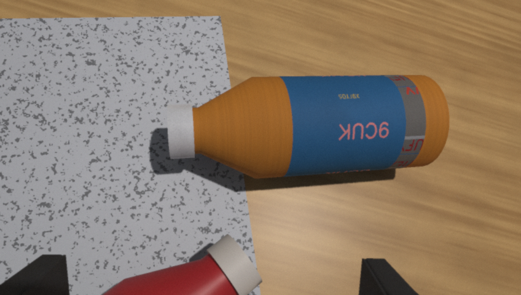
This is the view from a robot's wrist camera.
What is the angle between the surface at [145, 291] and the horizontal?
48°

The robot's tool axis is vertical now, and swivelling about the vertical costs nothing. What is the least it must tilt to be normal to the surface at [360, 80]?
36°

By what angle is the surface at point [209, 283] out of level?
25°

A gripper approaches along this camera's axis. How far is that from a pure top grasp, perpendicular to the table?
21°

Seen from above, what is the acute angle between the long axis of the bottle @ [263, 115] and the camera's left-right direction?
7°

